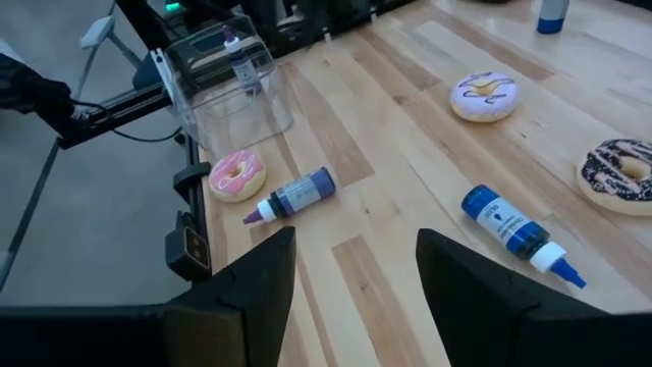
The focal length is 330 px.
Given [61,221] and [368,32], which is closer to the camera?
[368,32]

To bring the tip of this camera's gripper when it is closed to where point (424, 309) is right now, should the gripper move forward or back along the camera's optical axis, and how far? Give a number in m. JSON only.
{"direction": "forward", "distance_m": 0.197}

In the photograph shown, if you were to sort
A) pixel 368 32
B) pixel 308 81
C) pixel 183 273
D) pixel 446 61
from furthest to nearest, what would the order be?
pixel 368 32
pixel 308 81
pixel 446 61
pixel 183 273

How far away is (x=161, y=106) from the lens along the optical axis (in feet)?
2.301

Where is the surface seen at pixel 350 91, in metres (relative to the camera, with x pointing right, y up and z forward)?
(0.042, 0.160, 0.558)

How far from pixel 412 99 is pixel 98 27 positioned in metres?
1.919

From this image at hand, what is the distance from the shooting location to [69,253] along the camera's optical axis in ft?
5.974

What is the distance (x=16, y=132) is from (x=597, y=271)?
4.262 metres

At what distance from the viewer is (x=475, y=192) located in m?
0.333

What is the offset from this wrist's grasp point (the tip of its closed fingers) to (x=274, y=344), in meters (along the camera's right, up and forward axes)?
(-0.023, -0.021, -0.028)

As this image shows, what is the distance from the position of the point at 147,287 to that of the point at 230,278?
1.738 meters

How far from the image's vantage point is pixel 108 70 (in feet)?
10.575

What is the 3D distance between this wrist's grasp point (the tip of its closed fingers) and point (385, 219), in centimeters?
27.7

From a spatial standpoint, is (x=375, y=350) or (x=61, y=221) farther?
(x=61, y=221)

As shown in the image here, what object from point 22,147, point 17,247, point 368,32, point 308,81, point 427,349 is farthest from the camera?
point 22,147

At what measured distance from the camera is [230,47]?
0.564 meters

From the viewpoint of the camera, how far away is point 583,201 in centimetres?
33.3

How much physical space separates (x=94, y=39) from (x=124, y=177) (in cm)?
87.5

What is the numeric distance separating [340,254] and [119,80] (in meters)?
3.422

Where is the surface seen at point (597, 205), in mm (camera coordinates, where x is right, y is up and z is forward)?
(272, -20, 327)

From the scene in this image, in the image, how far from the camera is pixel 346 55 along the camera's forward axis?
0.636 metres

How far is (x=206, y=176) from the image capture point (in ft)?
1.668

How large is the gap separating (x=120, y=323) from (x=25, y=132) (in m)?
4.119

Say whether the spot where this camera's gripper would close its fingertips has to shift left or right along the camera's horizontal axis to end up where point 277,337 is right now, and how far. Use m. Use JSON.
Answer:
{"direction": "left", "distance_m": 0.023}

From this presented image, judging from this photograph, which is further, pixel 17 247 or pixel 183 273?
pixel 17 247

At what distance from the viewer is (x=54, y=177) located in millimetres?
2393

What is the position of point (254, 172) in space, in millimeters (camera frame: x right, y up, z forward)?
(-97, 17, 447)
